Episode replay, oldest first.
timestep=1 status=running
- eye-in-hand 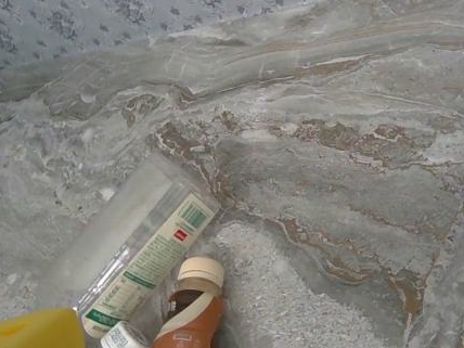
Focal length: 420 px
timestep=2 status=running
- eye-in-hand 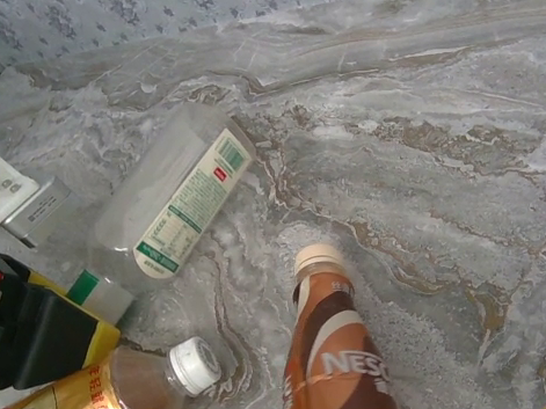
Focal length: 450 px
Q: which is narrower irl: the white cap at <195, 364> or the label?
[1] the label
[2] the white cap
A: [2]
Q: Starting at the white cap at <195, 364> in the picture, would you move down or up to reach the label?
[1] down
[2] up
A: [2]
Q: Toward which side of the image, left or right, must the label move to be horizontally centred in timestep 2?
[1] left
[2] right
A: [2]
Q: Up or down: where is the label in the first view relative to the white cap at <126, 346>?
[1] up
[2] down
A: [1]
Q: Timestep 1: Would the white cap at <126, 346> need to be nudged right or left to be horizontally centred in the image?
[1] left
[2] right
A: [2]
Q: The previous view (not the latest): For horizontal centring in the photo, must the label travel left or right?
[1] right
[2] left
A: [1]
